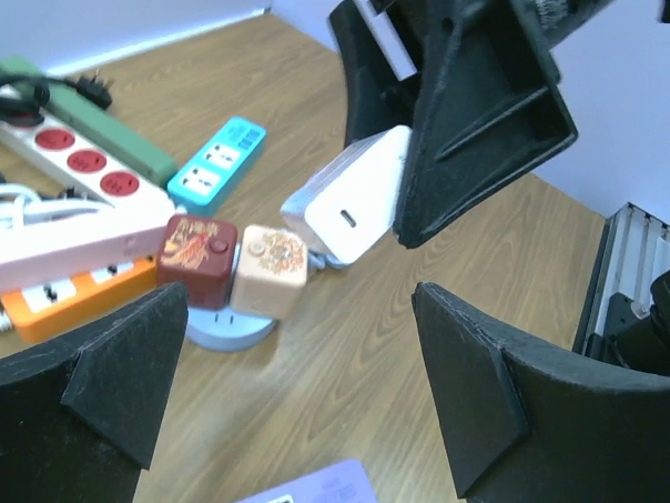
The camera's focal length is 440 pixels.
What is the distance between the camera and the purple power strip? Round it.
12 inches

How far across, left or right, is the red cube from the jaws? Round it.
3 inches to the left

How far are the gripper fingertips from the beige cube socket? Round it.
8 inches

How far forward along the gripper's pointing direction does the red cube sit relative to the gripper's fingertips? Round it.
5 inches

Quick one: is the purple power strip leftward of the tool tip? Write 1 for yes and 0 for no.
0

